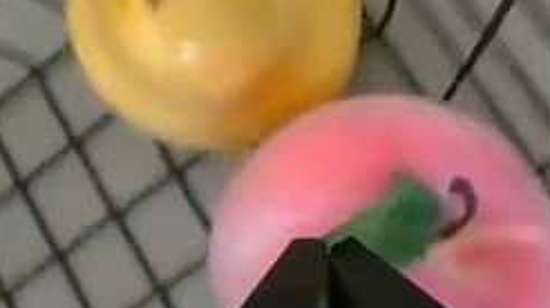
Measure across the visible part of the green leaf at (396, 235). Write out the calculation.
Physical size: about 1.2 cm
Opposite edges: (371, 206), (418, 260)
Size in pixels = sqrt((418 - 371)^2 + (260 - 206)^2) = 72 px
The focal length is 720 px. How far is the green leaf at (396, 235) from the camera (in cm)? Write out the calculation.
Depth = focal length * physical size / size in pixels = 720 * 1.2 / 72 = 12.0 cm
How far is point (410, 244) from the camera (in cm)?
12.2
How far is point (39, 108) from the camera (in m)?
0.247
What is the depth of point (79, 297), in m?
0.236
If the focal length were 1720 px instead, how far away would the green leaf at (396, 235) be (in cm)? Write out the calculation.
Depth = focal length * physical size / size in pixels = 1720 * 1.2 / 72 = 28.7 cm
